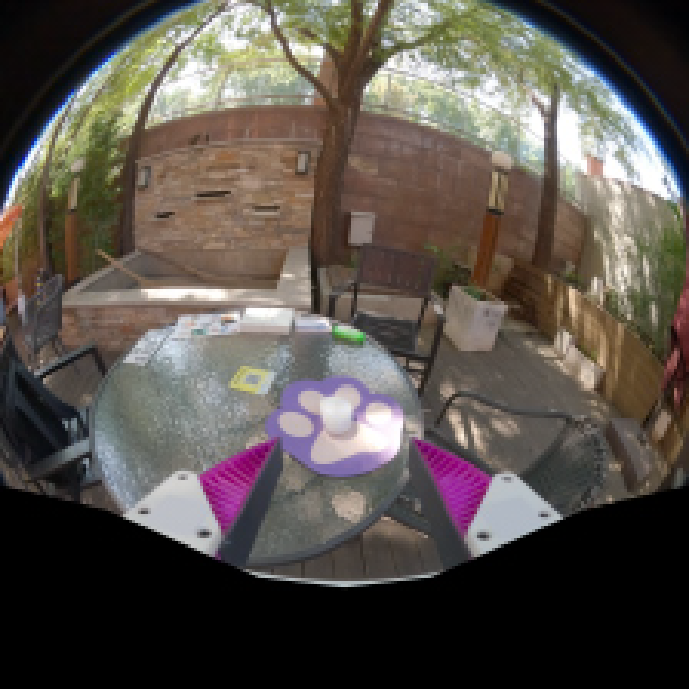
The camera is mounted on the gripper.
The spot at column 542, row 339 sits 3.00 m from the camera.
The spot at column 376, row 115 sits 2.58 m from the camera.
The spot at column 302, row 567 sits 0.76 m from the camera.
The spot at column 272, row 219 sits 3.01 m from the camera.
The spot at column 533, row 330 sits 3.19 m from the camera.
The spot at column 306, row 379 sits 0.60 m from the camera.
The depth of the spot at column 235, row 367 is 0.60 m.
